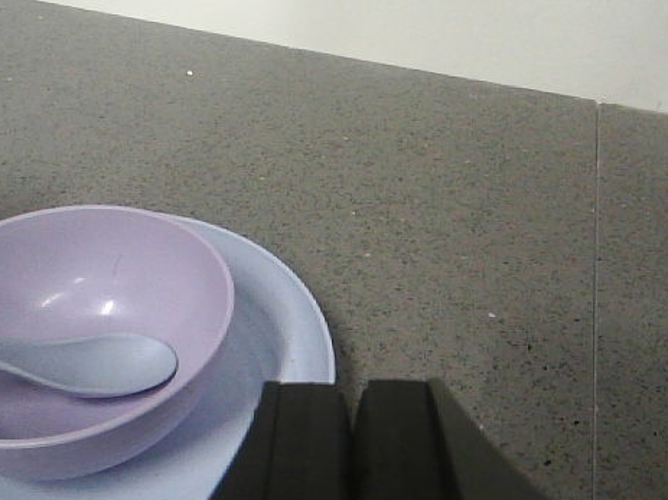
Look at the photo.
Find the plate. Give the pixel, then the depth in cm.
(271, 324), 35 centimeters
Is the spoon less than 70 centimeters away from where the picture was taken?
Yes
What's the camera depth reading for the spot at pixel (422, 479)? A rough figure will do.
Around 9 centimeters.
